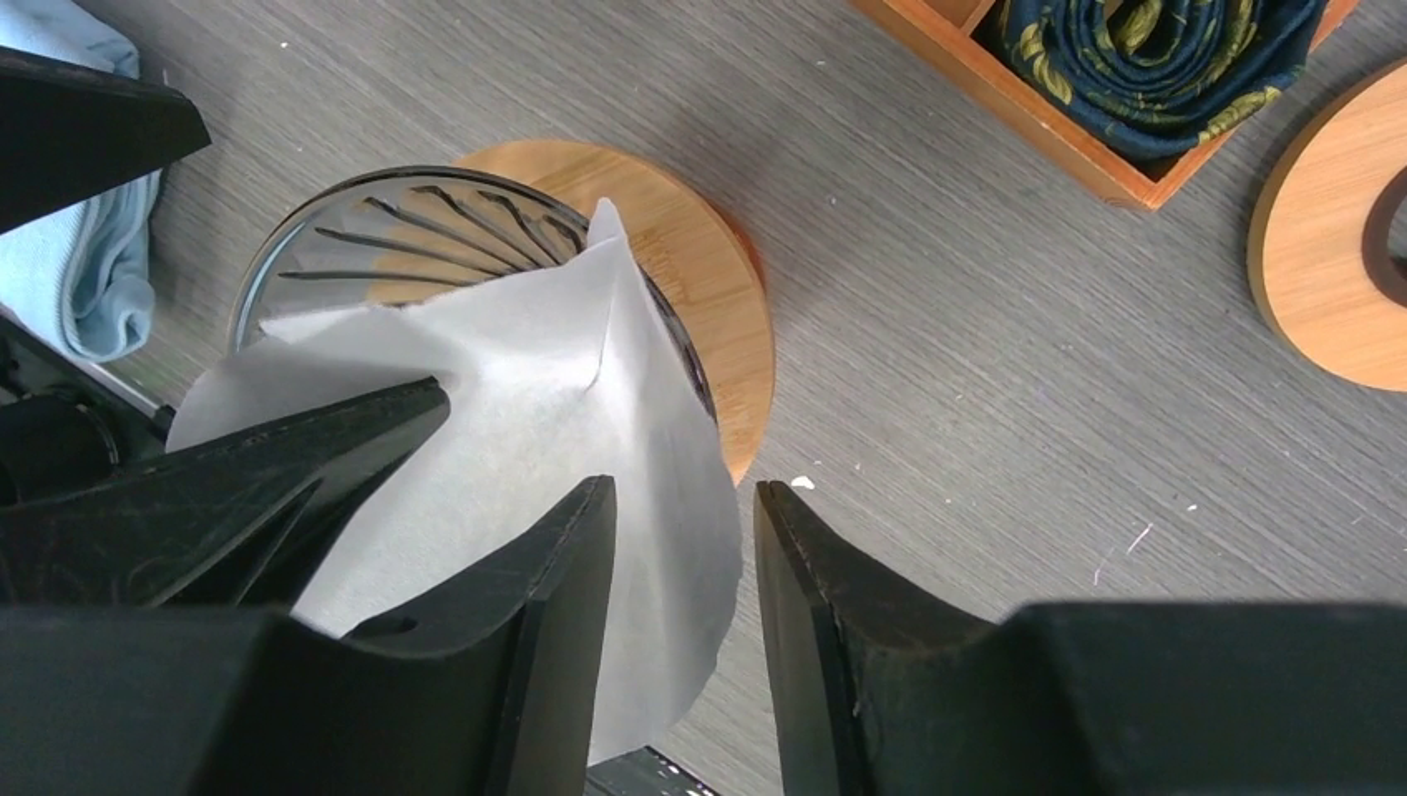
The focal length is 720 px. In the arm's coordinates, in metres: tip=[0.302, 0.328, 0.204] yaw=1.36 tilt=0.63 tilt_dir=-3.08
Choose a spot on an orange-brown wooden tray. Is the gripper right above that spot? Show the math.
Orange-brown wooden tray: pixel (1062, 125)
Spot straight below the gripper: (680, 493)
Error right in the image ≈ 0.102 m
Error up in the image ≈ 0.084 m
Image right, in the arm's axes = (cos(yaw), sin(yaw)) = (cos(1.36), sin(1.36)) = (0.209, 0.978)
Image up, in the arm's axes = (-sin(yaw), cos(yaw)) = (-0.978, 0.209)
Move = error right × image right + error up × image up = 0.102 × (0.209, 0.978) + 0.084 × (-0.978, 0.209) = (-0.061, 0.117) m
New position = tip + move = (0.302, 0.328) + (-0.061, 0.117) = (0.241, 0.445) m
Length of the move = √((-0.061)² + 0.117²) = 0.132 m
Lined up (within 0.02 m)? 0.132 ≥ 0.02, so no
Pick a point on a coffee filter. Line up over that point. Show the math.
Coffee filter: pixel (498, 398)
Spot straight below the gripper: (680, 493)
Error right in the image ≈ -0.037 m
Error up in the image ≈ 0.020 m
Image right, in the arm's axes = (cos(yaw), sin(yaw)) = (cos(1.36), sin(1.36)) = (0.209, 0.978)
Image up, in the arm's axes = (-sin(yaw), cos(yaw)) = (-0.978, 0.209)
Move = error right × image right + error up × image up = -0.037 × (0.209, 0.978) + 0.020 × (-0.978, 0.209) = (-0.027, -0.032) m
New position = tip + move = (0.302, 0.328) + (-0.027, -0.032) = (0.275, 0.296) m
Length of the move = √((-0.027)² + (-0.032)²) = 0.042 m
Lined up to begin with (within 0.02 m)? 0.042 ≥ 0.02, so no
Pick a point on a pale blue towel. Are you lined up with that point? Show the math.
Pale blue towel: pixel (100, 249)
Spot straight below the gripper: (680, 493)
Error right in the image ≈ -0.318 m
Error up in the image ≈ 0.039 m
Image right, in the arm's axes = (cos(yaw), sin(yaw)) = (cos(1.36), sin(1.36)) = (0.209, 0.978)
Image up, in the arm's axes = (-sin(yaw), cos(yaw)) = (-0.978, 0.209)
Move = error right × image right + error up × image up = -0.318 × (0.209, 0.978) + 0.039 × (-0.978, 0.209) = (-0.105, -0.303) m
New position = tip + move = (0.302, 0.328) + (-0.105, -0.303) = (0.197, 0.025) m
Length of the move = √((-0.105)² + (-0.303)²) = 0.321 m
Lined up (within 0.02 m)? 0.321 ≥ 0.02, so no
